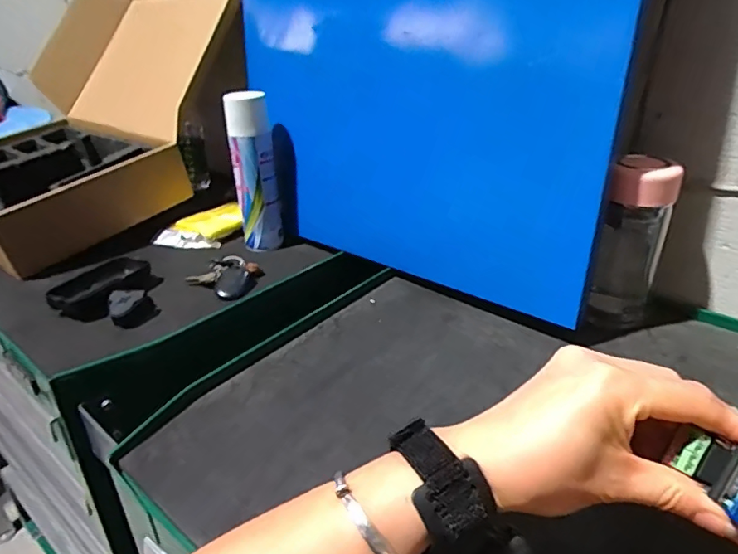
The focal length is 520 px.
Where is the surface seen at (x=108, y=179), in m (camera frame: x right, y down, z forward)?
(-0.380, -0.142, 0.753)

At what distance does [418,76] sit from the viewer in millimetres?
877

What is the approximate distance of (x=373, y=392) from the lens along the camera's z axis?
0.417m

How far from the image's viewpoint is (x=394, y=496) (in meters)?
0.242

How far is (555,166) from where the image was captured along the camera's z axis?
99.3 cm

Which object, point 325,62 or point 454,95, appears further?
point 454,95

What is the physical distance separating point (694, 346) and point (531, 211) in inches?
22.30

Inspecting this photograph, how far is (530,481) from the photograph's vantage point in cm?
23.7

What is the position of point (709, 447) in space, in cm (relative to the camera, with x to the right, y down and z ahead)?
(16.0, 8.0, 24.2)

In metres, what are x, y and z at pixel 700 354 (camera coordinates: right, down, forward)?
(0.302, 0.071, 0.470)

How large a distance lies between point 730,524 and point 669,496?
27 millimetres

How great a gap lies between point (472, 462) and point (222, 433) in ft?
0.721

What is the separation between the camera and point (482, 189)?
951 mm

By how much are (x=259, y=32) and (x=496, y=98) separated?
48.6cm

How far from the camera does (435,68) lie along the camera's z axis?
2.905 feet

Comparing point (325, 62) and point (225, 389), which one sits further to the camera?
point (325, 62)

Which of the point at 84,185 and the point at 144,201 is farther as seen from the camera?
the point at 144,201

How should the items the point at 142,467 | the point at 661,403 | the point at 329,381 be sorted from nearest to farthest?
the point at 661,403, the point at 142,467, the point at 329,381

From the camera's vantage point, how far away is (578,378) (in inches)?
9.57

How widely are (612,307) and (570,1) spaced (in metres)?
0.665

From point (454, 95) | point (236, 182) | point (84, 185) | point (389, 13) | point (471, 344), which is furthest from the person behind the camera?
point (454, 95)

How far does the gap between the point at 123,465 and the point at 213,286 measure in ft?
0.850

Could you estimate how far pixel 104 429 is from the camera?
0.474 metres
